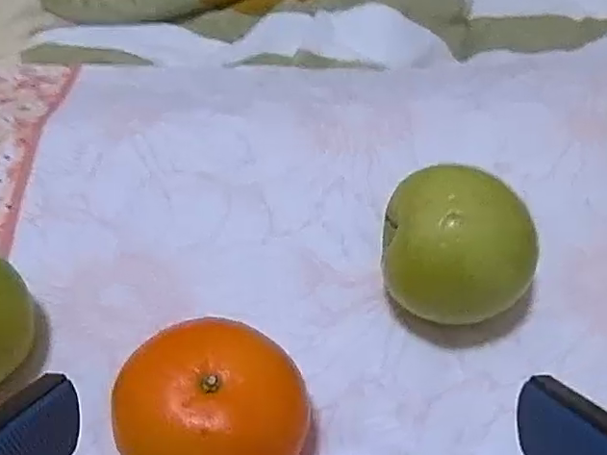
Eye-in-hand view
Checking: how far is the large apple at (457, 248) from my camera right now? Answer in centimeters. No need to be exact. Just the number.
22
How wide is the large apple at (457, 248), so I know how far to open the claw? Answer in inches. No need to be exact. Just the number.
2
